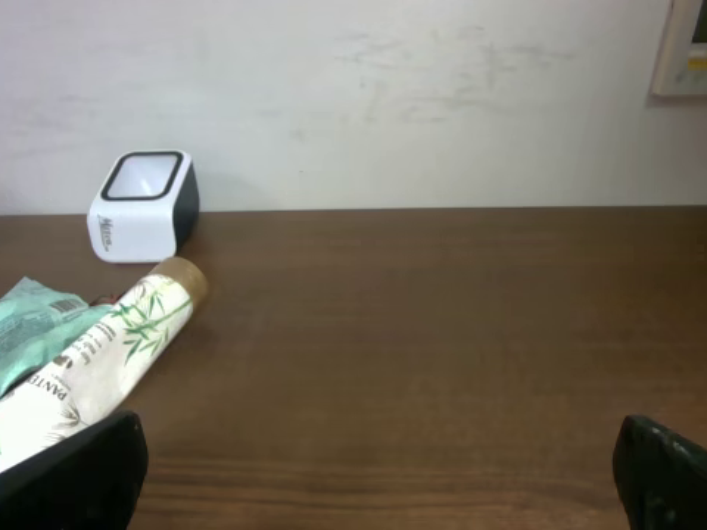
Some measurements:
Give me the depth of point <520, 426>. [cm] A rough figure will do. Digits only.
31
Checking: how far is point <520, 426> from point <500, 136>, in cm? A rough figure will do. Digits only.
39
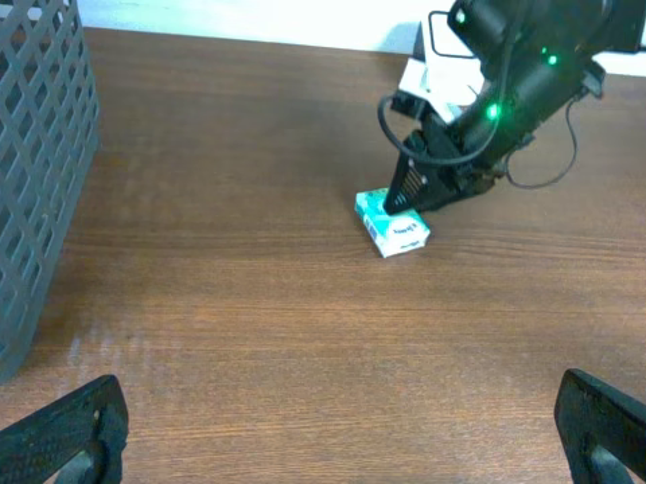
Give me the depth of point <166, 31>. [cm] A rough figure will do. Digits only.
69
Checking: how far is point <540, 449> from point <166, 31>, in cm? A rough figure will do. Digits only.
74
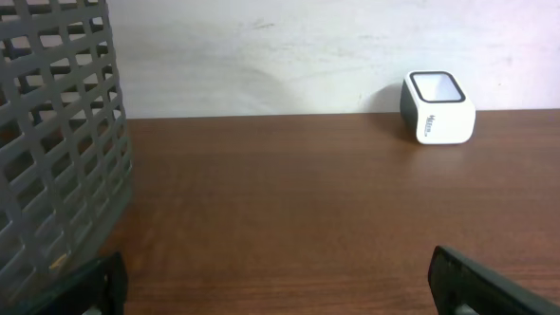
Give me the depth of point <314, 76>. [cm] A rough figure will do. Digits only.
59
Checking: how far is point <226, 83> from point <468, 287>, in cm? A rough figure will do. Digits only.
57
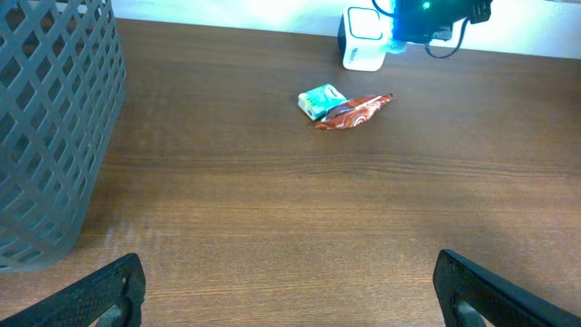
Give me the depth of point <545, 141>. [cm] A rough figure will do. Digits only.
59
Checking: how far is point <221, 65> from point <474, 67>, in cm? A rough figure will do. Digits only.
62
